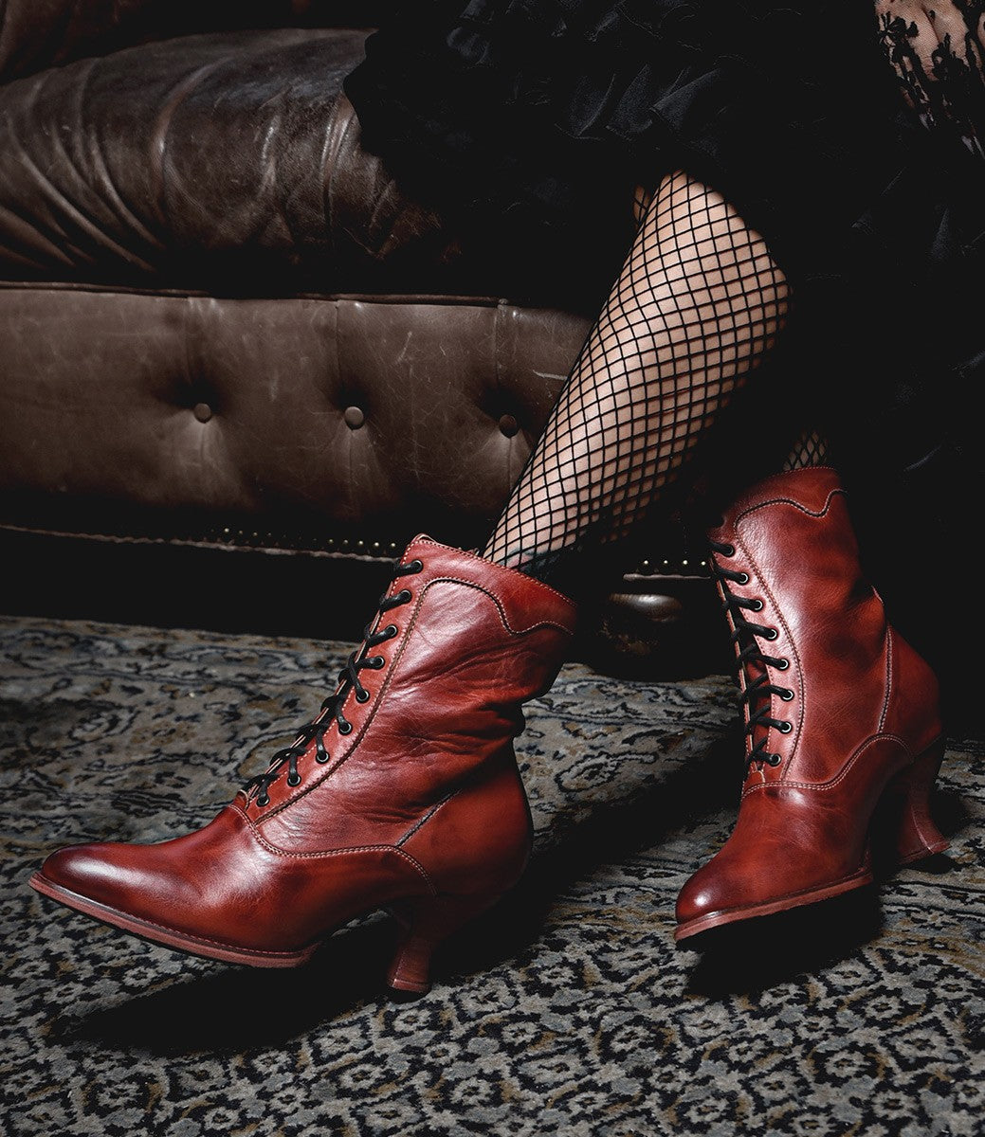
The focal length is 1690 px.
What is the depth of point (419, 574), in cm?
89.4
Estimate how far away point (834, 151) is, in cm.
92.3
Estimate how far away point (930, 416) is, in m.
0.98
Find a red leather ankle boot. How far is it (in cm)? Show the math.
Position in the image: (363, 786)
Opposite edges: (172, 946), (573, 609)
Span in pixels = sqrt((573 - 172)^2 + (946 - 609)^2) = 524 px
Physical span ≈ 27.5 cm
Distance from the camera = focal length * physical span / span in pixels = 1690 * 27.5 / 524 = 88.7 cm
